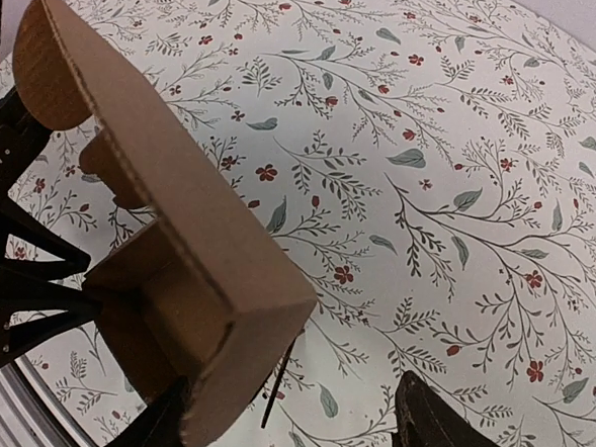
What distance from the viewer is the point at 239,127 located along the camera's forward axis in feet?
0.994

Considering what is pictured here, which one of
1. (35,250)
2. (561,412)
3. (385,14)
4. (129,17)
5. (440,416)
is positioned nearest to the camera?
(440,416)

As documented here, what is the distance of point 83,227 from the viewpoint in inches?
11.05

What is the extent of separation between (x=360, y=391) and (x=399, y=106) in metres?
0.246

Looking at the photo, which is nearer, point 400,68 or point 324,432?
point 324,432

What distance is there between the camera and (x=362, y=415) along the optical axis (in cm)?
21.7

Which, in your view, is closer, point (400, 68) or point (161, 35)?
point (400, 68)

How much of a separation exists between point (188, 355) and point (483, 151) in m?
0.301

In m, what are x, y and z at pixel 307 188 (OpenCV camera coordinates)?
(0.007, -0.028, 0.278)

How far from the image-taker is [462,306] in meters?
0.237

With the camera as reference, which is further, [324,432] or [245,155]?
[245,155]

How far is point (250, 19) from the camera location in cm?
35.7

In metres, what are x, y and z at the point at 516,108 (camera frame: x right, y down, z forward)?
(0.227, -0.117, 0.294)

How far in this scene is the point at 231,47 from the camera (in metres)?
0.342

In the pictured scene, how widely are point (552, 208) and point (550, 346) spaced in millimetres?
123

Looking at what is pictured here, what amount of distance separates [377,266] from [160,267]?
16.4 cm

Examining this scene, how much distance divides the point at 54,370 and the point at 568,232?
0.481m

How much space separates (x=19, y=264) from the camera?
0.561ft

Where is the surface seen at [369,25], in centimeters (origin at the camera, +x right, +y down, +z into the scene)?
(8.3, -22.3, 34.1)

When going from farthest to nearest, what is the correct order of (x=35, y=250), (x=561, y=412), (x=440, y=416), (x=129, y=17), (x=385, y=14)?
1. (x=129, y=17)
2. (x=385, y=14)
3. (x=35, y=250)
4. (x=561, y=412)
5. (x=440, y=416)

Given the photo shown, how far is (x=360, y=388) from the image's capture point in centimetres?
22.4

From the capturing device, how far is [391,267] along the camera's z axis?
252mm

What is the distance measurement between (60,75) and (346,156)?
0.227 meters
